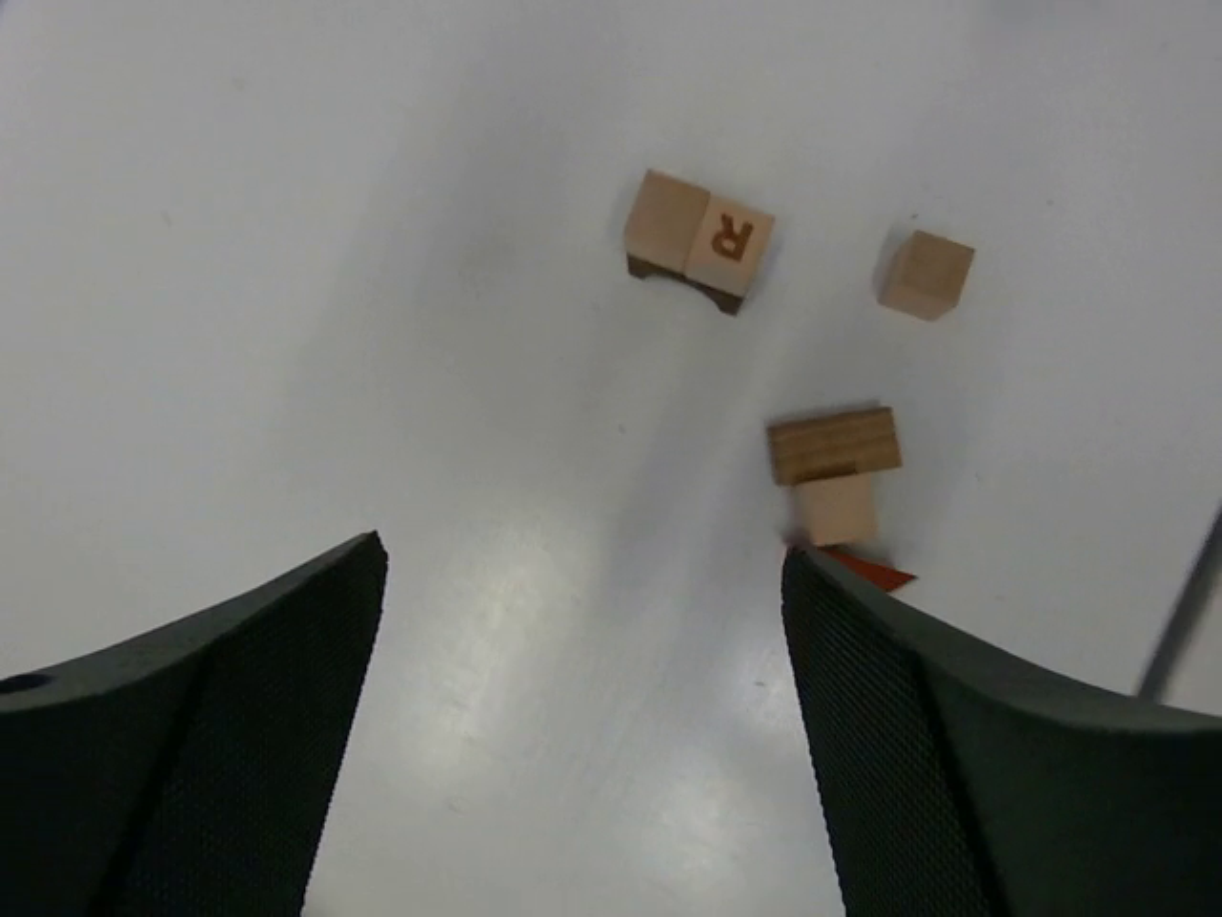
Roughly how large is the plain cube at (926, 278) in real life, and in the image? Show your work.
Physical size ≈ 3.8 cm
Opposite edges: (914, 315), (940, 237)
Apparent size = √((940 - 914)² + (315 - 237)²) = 82 px
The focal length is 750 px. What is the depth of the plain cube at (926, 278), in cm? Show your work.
Distance = focal length · physical size / apparent size = 750 · 3.8 / 82 = 34.8 cm
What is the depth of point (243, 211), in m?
0.396
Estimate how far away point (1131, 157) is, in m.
0.375
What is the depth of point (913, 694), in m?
0.084
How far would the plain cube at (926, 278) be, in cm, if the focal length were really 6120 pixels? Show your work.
Distance = focal length · physical size / apparent size = 6120 · 3.8 / 82 = 283.6 cm
